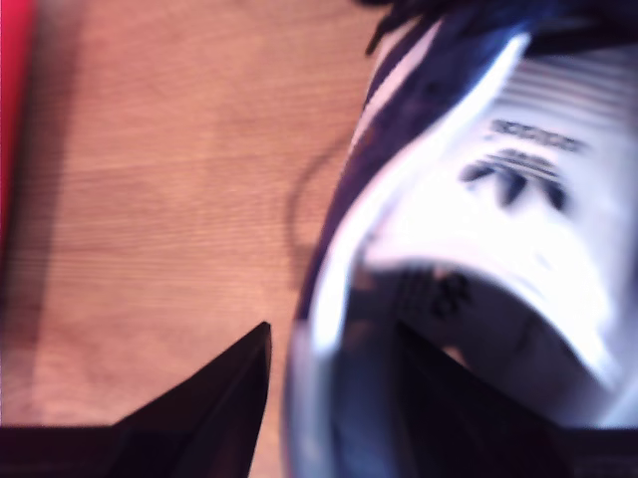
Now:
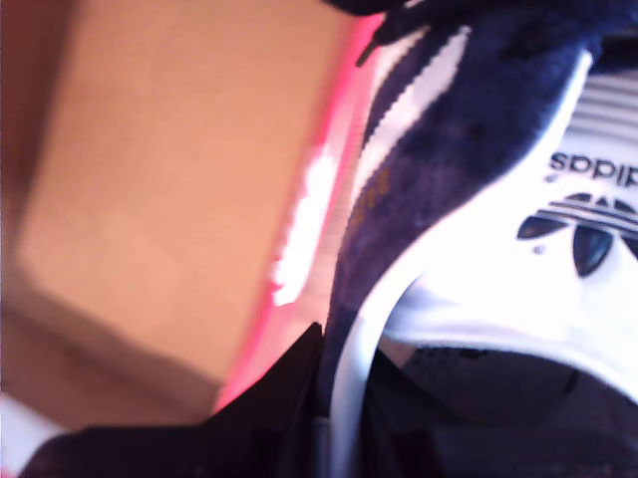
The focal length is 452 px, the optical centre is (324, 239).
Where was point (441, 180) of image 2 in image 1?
moved
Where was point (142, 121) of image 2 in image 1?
out of view
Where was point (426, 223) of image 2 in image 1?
moved
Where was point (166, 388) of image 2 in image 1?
out of view
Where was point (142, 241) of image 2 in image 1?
out of view
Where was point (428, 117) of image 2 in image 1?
moved
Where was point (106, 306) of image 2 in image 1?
out of view
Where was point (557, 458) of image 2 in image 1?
on the gripper
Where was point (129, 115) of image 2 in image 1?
out of view
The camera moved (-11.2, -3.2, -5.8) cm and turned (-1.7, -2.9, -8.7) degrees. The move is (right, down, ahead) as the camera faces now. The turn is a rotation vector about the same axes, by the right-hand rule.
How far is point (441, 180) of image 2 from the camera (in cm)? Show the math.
In image 1: it moved, so can't triangulate
Estimated depth ≈ 8.0 cm
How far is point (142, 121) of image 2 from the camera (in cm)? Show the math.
In image 1: out of view, so can't triangulate
Estimated depth ≈ 28.4 cm
